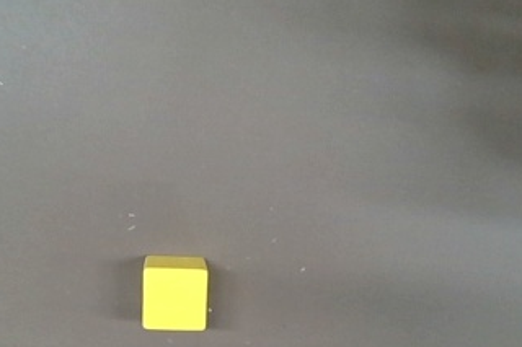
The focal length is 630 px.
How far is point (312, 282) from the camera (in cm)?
53.7
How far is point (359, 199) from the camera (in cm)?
52.4
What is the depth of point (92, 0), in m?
0.50
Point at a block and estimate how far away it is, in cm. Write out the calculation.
Position in the image: (173, 279)
Opposite edges: (175, 256), (175, 329)
Apparent size = 329 − 256 = 73 px
Physical size ≈ 5.9 cm
Distance = focal length × physical size ÷ apparent size = 630 × 5.9 ÷ 73 = 50.9 cm
